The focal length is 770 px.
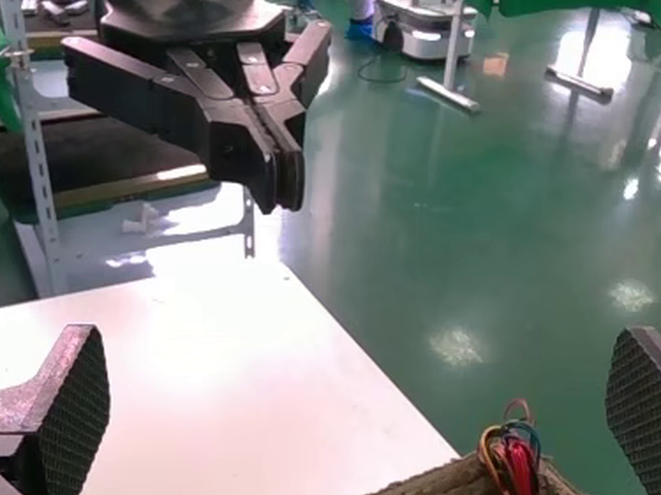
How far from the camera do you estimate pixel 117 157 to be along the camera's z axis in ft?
6.663

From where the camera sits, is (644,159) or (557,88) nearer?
(644,159)

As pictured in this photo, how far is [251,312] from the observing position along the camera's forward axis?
106.7 centimetres

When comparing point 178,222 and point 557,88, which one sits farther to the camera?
point 557,88

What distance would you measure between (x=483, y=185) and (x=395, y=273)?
2.540 ft

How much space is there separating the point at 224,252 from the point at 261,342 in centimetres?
87.8

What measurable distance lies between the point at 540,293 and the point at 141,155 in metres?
1.314

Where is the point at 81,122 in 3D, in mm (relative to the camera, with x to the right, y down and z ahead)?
(-722, -361, 2237)

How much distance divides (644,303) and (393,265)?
804 millimetres

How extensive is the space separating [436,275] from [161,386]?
1.728 metres

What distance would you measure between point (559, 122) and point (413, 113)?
0.699 metres

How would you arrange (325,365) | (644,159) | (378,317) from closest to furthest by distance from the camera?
(325,365), (378,317), (644,159)

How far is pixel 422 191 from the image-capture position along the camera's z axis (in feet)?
10.165

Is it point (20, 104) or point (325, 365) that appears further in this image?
point (20, 104)

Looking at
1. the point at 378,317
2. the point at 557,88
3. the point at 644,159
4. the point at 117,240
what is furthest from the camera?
the point at 557,88

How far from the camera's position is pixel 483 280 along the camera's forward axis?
253.9 centimetres

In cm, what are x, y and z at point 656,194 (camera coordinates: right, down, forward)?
(129.2, -20.6, 310.8)

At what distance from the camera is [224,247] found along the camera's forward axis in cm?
186.9

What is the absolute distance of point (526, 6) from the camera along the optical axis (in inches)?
143.09

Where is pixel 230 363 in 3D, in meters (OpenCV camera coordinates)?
(-0.129, 0.149, 0.973)

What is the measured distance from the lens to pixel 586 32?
490.1 cm

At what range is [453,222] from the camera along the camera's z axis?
9.479 feet

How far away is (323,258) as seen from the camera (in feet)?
8.733
